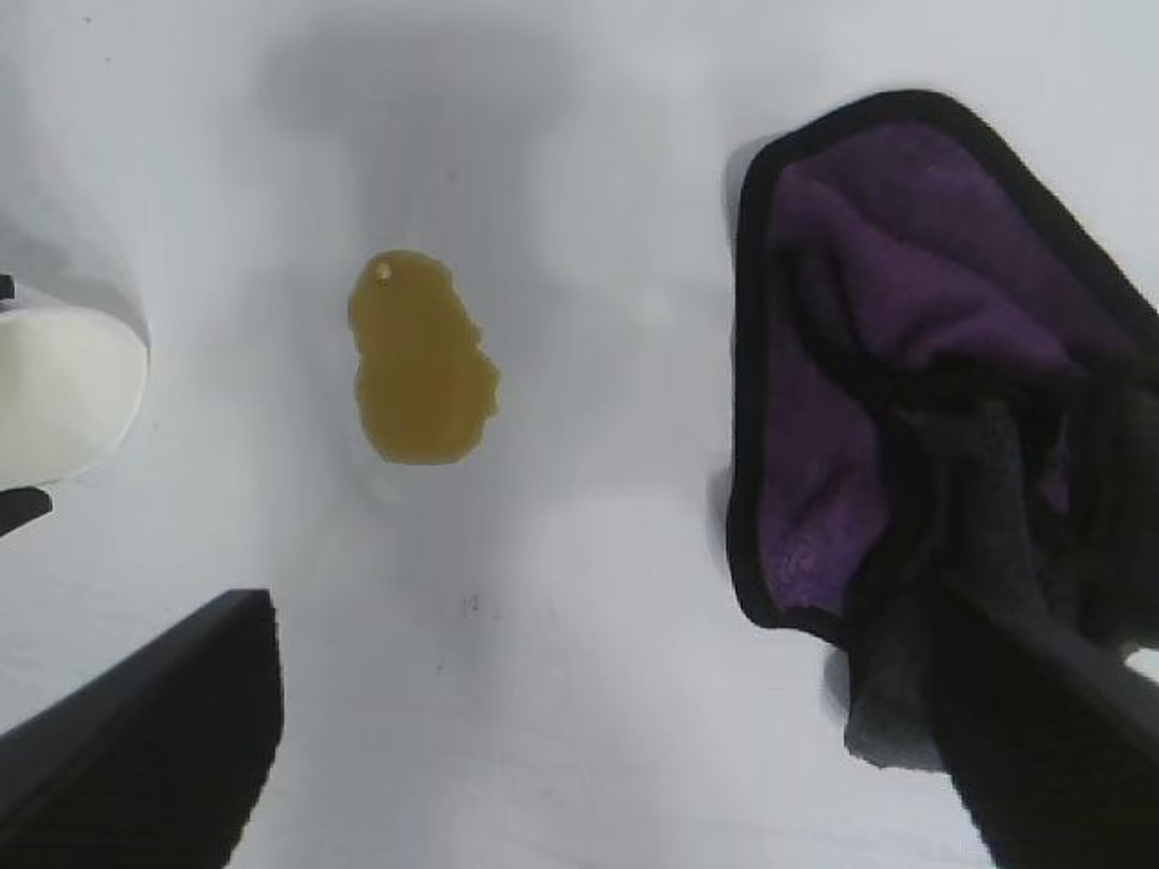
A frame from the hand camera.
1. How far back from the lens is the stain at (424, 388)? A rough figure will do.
31 centimetres
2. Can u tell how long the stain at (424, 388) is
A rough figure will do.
7 centimetres
